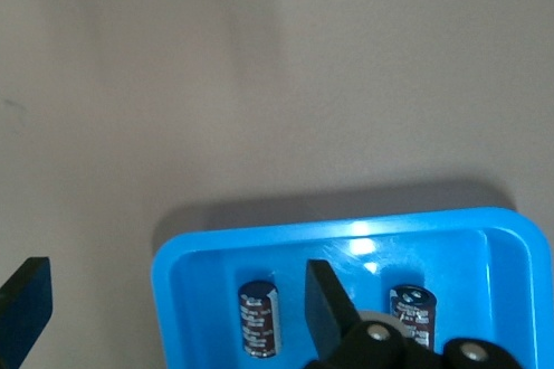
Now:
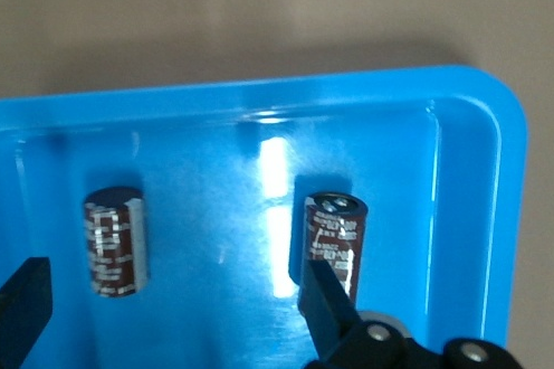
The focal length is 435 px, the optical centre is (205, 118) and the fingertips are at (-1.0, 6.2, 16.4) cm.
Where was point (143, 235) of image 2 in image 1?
[278, 317]
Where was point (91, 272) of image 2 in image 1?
[245, 340]
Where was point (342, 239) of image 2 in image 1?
[418, 323]
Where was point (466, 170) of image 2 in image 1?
[510, 275]
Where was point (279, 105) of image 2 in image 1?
[368, 236]
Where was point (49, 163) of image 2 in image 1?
[213, 267]
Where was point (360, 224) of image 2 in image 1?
[431, 312]
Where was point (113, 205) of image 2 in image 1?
[259, 296]
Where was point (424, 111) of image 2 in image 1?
[475, 232]
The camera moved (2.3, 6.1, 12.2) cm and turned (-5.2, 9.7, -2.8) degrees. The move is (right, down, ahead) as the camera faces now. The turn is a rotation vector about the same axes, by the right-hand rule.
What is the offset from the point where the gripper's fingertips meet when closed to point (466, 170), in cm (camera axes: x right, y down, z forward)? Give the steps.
Match in image 1: (510, 275)
Lens distortion: small
Corrected for the turn = (510, 275) rotated by (5.2, -9.7, 2.8) degrees = (399, 231)
Shift in x = 399 - 466 = -67 px
Pixels from centre = 399 - 205 = 194 px
Depth = (focal length * move right - pixels from centre * move ahead) / shift = (435 * 2.3 - 194 * 12.2) / (-67) = (1000.5 - 2366.8) / (-67) = -1366.3 / (-67) = 20.4 cm
Right of the camera: about 12.4 cm
Down from the camera: about 2.4 cm
From the fingertips = (right, down, depth) - fingertips = (12.4, 2.4, 20.4) - (-1.0, 6.2, 16.4) = (13.4, -3.8, 4.0) cm
Would closing now pinch that exact spot? no
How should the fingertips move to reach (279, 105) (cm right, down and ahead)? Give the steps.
Match in image 1: (368, 236)
Lens distortion: small
Corrected for the turn = (368, 236) rotated by (5.2, -9.7, 2.8) degrees = (281, 196)
Shift in y = 196 - 105 = 91 px
Pixels from centre = 196 - 118 = 78 px
Depth = (focal length * move down - pixels from centre * move ahead) / shift = (435 * 6.1 - 78 * 12.2) / 91 = (2653.5 - 951.6) / 91 = 1701.9 / 91 = 18.7 cm
Right of the camera = (x - centre x) * depth / focal length = (279 - 205) * 18.7 / 435 = 3.2 cm
Down from the camera = (y - centre y) * depth / focal length = (105 - 118) * 18.7 / 435 = -0.6 cm
From the fingertips = (right, down, depth) - fingertips = (3.2, -0.6, 18.7) - (-1.0, 6.2, 16.4) = (4.2, -6.8, 2.3) cm
Would closing now pinch that exact spot? no
